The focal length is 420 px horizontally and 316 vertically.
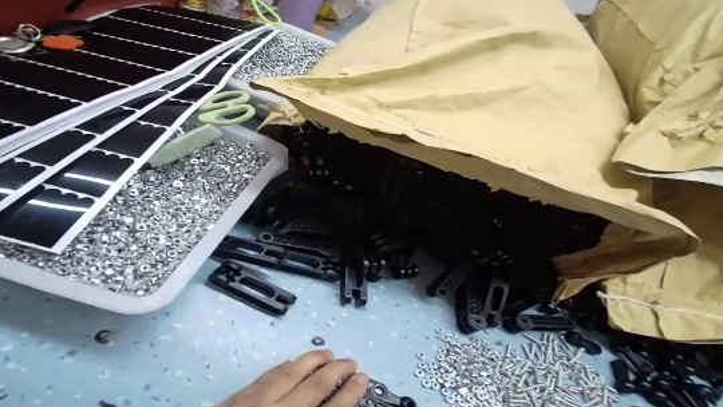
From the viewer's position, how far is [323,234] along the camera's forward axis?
409 mm

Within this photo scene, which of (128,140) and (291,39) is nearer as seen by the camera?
(128,140)

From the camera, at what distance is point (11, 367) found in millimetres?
258

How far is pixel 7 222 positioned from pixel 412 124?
30.6 centimetres

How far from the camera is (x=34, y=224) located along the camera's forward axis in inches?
11.01

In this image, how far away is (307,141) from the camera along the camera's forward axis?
0.416 metres

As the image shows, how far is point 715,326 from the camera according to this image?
0.458m

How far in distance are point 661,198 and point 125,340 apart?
0.617 meters

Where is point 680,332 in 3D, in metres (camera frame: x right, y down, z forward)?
(0.324, 0.173, 0.454)

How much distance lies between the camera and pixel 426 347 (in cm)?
38.4

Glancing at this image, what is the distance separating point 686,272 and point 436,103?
0.368m

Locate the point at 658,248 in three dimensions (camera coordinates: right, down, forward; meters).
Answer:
(0.253, 0.050, 0.376)

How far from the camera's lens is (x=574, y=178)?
1.200 ft

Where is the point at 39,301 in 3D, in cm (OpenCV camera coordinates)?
(-22.7, 9.1, 29.0)

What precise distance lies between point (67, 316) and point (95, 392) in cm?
7.1

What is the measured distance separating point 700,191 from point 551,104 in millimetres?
314

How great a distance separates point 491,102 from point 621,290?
11.43 inches

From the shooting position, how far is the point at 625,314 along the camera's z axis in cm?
45.4

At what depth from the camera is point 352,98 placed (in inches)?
13.09
